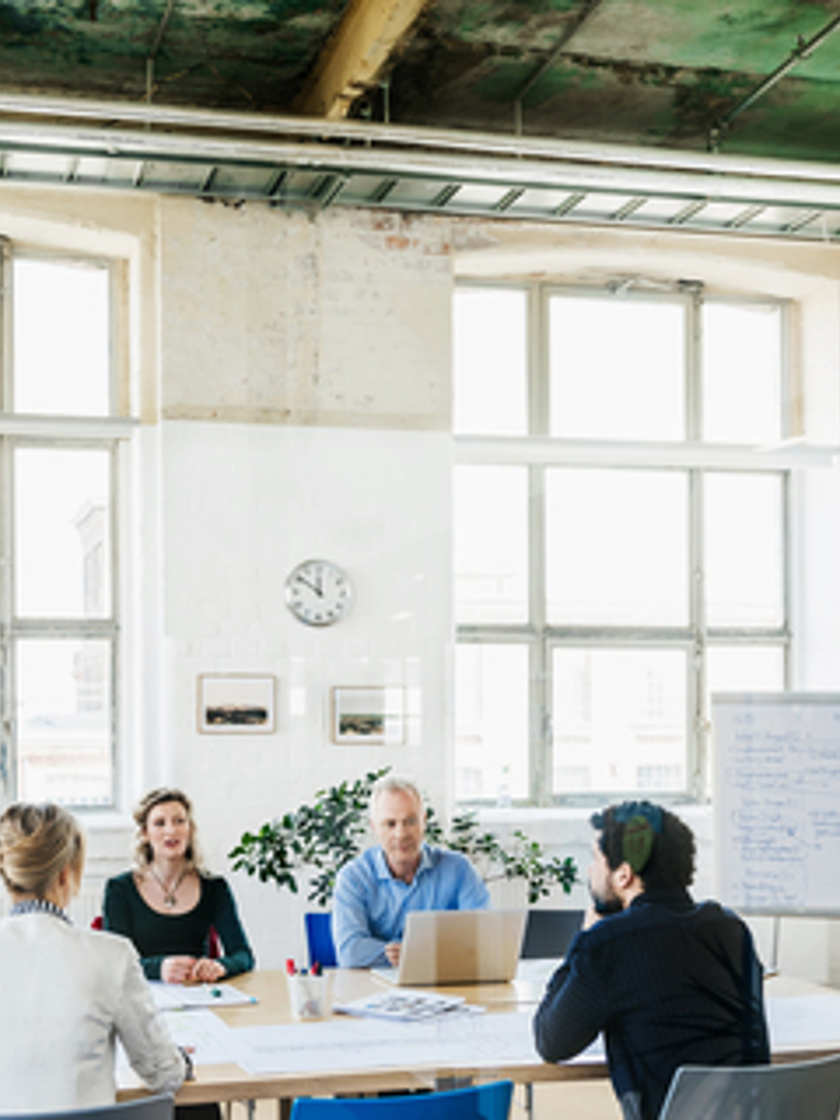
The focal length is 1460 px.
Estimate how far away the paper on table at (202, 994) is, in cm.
405.1
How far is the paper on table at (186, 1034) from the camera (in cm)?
355.9
